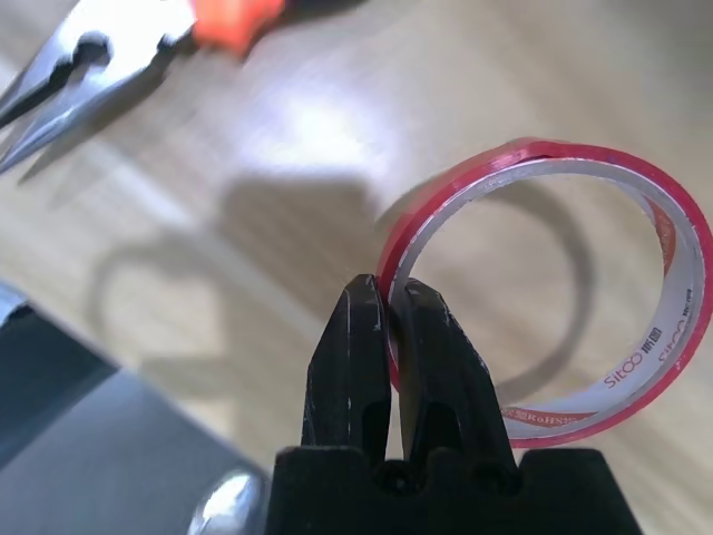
### Please report how much more distance separates the camera from the surface at (75, 60) than from the surface at (372, 388). Give it in m. Round it. Tell me briefly.
Around 0.04m deeper.

### distance from camera to the surface at (225, 230) in m? Round it. Tell me briefly.
Approximately 0.15m.

### Compute the norm of the vector from the surface at (75, 60) to the surface at (196, 83). Give it in m. Round it. Tell me briefly.
I'd say 0.03m.

